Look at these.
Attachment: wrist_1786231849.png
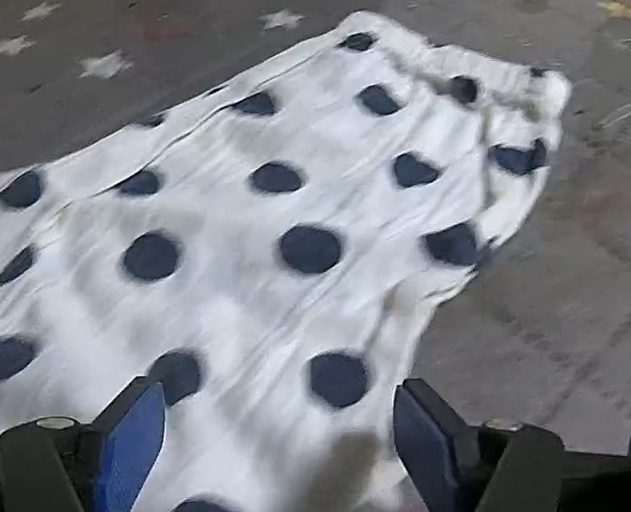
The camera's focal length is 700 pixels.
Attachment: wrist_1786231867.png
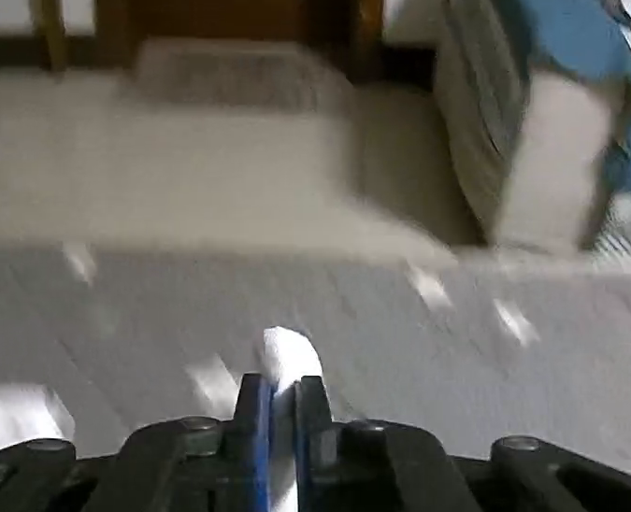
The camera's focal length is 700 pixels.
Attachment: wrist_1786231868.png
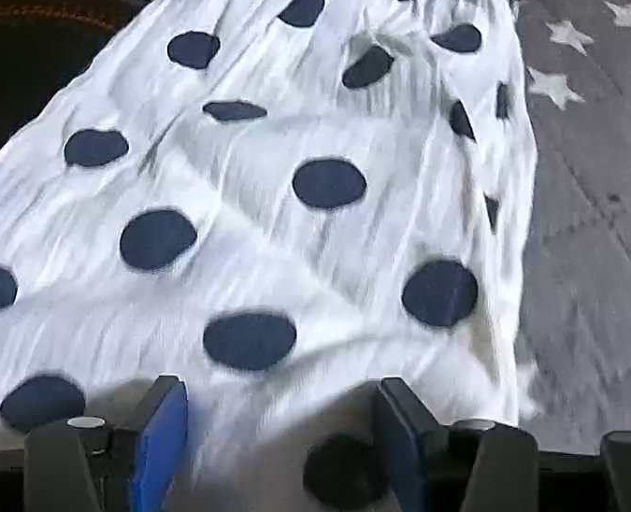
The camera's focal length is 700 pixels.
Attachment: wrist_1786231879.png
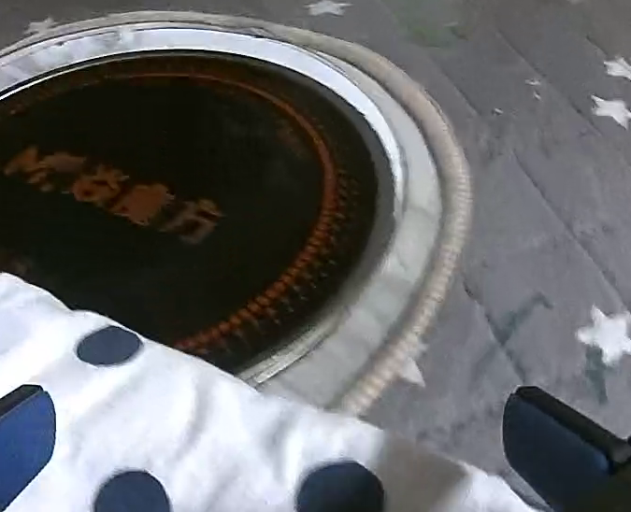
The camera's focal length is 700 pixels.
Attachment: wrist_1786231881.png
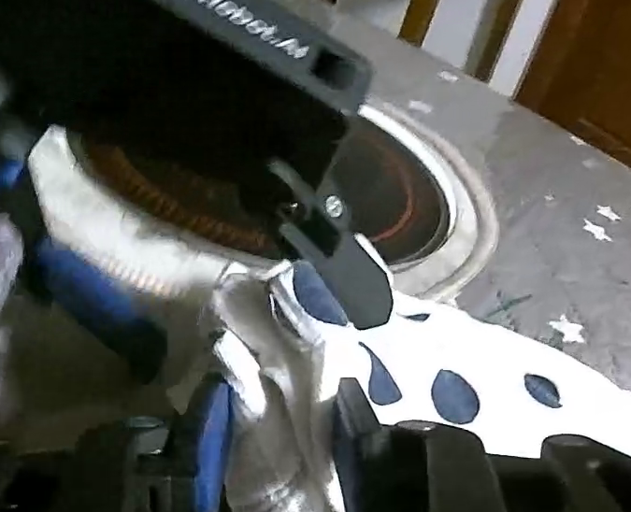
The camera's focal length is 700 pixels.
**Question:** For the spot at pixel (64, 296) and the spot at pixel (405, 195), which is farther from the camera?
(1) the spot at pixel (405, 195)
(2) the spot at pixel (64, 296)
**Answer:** (1)

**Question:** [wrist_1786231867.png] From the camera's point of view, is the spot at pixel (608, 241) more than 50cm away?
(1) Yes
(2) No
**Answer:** (1)

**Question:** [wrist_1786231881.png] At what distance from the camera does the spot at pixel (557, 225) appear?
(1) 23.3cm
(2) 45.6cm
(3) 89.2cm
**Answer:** (2)

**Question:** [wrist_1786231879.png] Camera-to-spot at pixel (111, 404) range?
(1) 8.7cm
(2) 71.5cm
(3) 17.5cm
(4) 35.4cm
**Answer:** (3)

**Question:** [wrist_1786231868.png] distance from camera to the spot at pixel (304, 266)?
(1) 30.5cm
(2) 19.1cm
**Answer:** (2)

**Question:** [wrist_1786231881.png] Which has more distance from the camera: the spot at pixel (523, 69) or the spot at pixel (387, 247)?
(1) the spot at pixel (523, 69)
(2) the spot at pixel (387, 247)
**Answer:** (1)

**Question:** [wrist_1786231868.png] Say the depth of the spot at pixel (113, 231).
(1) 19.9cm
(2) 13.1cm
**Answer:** (1)

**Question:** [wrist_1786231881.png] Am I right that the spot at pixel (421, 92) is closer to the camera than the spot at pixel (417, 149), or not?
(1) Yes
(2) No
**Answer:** (2)

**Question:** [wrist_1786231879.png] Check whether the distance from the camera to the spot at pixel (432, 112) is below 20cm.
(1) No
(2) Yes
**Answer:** (1)

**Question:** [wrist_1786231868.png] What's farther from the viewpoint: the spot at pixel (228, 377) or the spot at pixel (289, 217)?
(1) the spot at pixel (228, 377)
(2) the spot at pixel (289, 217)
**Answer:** (2)

